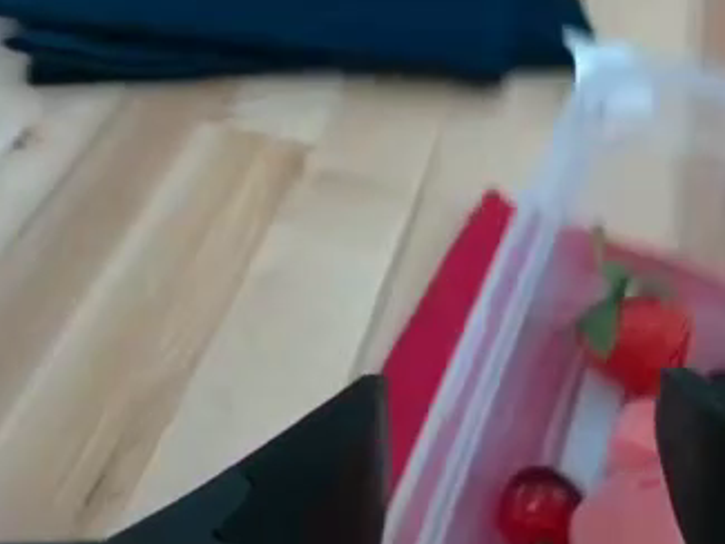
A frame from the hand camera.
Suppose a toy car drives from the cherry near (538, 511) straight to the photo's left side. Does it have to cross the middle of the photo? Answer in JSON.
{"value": "yes"}

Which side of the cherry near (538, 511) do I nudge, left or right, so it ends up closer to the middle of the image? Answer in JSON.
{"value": "right"}

